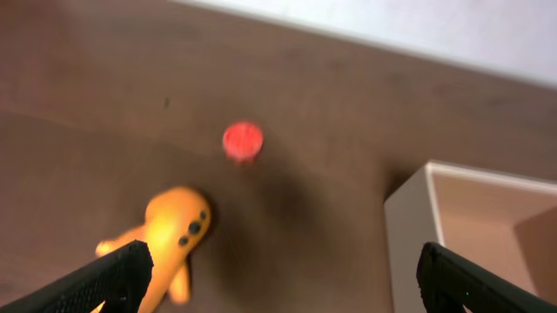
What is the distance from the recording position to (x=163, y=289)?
25.5 cm

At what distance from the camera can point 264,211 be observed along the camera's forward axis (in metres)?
0.345

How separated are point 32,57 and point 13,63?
0.024 metres

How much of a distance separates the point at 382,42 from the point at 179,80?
406 millimetres

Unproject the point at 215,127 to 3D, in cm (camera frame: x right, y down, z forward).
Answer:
(-9.4, -4.3, 40.5)

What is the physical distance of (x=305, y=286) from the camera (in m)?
0.305

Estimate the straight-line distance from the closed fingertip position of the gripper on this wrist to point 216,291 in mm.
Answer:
230

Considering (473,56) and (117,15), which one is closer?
(117,15)

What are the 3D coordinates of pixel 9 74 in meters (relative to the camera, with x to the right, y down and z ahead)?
(-0.393, -0.120, 0.405)

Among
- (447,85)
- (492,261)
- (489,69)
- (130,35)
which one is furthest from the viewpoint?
(489,69)

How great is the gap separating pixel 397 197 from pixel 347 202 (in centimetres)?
6.1

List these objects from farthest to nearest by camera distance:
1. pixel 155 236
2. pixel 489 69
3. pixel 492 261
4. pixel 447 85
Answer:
pixel 489 69
pixel 447 85
pixel 492 261
pixel 155 236

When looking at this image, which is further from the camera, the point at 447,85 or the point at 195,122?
the point at 447,85

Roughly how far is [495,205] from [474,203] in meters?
0.025

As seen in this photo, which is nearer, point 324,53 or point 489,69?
point 324,53

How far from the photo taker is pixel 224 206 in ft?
1.119

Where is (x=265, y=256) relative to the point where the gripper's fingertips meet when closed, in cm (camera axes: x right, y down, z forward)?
(-1.7, 7.7, 22.1)

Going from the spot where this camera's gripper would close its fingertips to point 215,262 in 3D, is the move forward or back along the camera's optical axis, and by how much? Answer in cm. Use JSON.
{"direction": "forward", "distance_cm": 21.0}

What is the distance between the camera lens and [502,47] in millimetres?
543

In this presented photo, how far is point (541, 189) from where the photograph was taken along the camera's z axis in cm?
30.1

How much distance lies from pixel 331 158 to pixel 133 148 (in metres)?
0.266

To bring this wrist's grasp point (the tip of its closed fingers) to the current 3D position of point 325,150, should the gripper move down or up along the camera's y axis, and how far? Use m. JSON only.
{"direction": "up", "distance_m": 0.043}

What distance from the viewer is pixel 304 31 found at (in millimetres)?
567

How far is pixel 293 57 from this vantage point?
0.516m

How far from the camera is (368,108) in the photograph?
1.547 ft

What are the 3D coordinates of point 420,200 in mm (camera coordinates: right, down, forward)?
(145, 45, 292)

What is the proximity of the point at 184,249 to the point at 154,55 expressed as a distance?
0.351 metres
